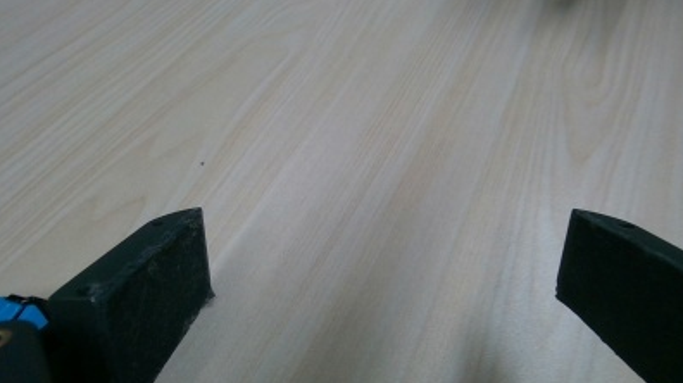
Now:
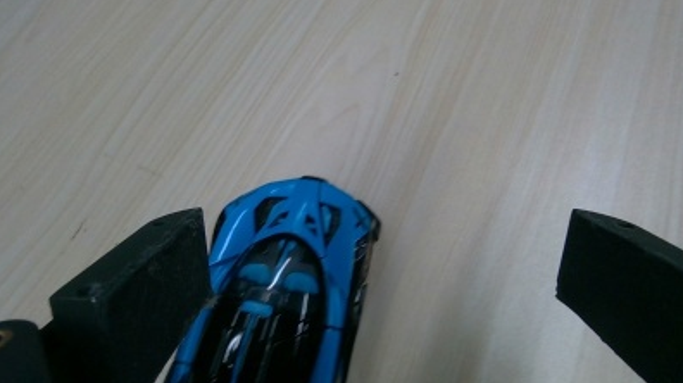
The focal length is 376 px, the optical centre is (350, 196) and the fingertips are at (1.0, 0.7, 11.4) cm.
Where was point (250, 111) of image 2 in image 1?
[18, 195]
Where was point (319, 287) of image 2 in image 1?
out of view
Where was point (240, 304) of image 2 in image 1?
out of view
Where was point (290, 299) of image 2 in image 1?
out of view
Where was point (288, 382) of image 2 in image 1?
out of view
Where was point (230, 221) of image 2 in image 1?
out of view
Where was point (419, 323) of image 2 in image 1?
out of view
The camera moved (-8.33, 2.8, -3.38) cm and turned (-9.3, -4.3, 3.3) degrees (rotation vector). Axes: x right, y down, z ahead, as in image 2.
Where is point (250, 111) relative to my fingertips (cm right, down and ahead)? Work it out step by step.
Match in image 1: (18, 195)
Lens distortion: small
Without the rotation = (18, 195) rotated by (9.3, 4.3, -3.3) degrees = (61, 153)
Parallax in x = 61 - 250 = -189 px
Pixels from centre = 61 - 350 = -289 px
Depth = (focal length · move right - pixels from centre · move ahead) / parallax = (376 · (-8.33) - (-289) · (-3.38)) / (-189) = (-3132.08 - 976.82) / (-189) = -4108.9 / (-189) = 21.7 cm
Right of the camera = (x - centre x) · depth / focal length = (250 - 350) · 21.7 / 376 = -5.8 cm
Down from the camera = (y - centre y) · depth / focal length = (111 - 196) · 21.7 / 376 = -4.9 cm
From the fingertips = (right, down, depth) - fingertips = (-5.8, -4.9, 21.7) - (1.0, 0.7, 11.4) = (-6.8, -5.6, 10.3) cm
Between the fingers? no
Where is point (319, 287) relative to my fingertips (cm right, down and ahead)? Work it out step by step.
Match in image 1: out of view, so can't triangulate
Estimated depth ≈ 14.1 cm
Right of the camera = (x - centre x) · depth / focal length = (319 - 350) · 14.1 / 376 = -1.2 cm
Down from the camera = (y - centre y) · depth / focal length = (287 - 196) · 14.1 / 376 = 3.4 cm
From the fingertips = (right, down, depth) - fingertips = (-1.2, 3.4, 14.1) - (1.0, 0.7, 11.4) = (-2.2, 2.7, 2.7) cm
Between the fingers? no
